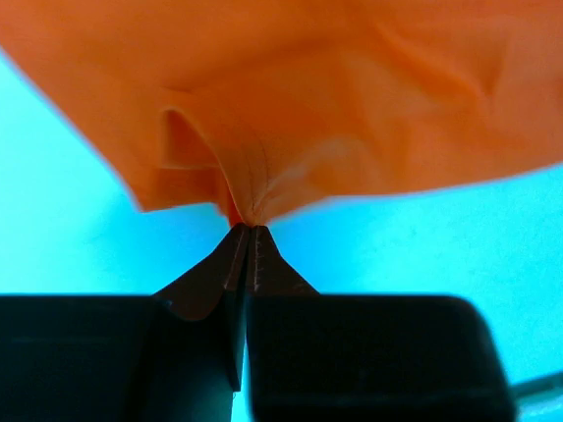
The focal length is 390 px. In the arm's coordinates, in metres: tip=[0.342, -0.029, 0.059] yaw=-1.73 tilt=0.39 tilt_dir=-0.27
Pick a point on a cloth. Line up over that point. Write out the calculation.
Cloth: at (351, 69)
Spot straight below the gripper: (250, 191)
Offset right in the image ≈ 0.043 m
Offset up in the image ≈ 0.054 m
Image right, in the arm's axes = (cos(yaw), sin(yaw)) = (cos(-1.73), sin(-1.73)) = (-0.159, -0.987)
Image up, in the arm's axes = (-sin(yaw), cos(yaw)) = (0.987, -0.159)
Move = offset right * image right + offset up * image up = 0.043 * (-0.159, -0.987) + 0.054 * (0.987, -0.159) = (0.046, -0.051) m
Target = tip + move = (0.342, -0.029) + (0.046, -0.051) = (0.388, -0.080) m
Distance to move = sqrt(0.046^2 + (-0.051)^2) = 0.069 m
Already lined up (within 0.02 m)? 0.069 >= 0.02, so no
